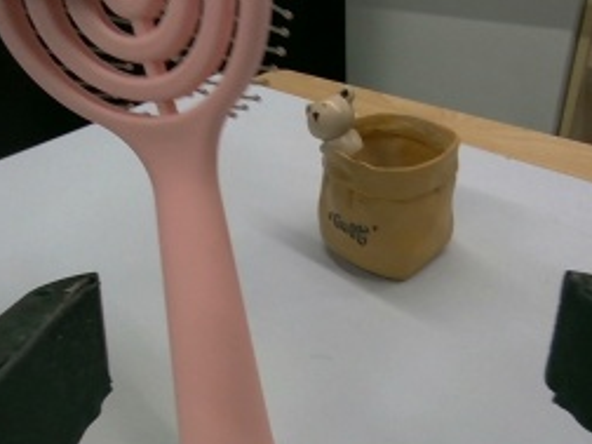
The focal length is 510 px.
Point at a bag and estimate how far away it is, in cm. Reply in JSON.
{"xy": [386, 219], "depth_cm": 28.4}
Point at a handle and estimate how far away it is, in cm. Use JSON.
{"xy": [224, 431], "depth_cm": 15.0}
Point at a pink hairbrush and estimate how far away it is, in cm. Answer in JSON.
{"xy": [128, 41], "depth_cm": 12.2}
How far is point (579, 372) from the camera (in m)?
0.09
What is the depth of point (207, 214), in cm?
14.5
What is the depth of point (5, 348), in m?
0.07
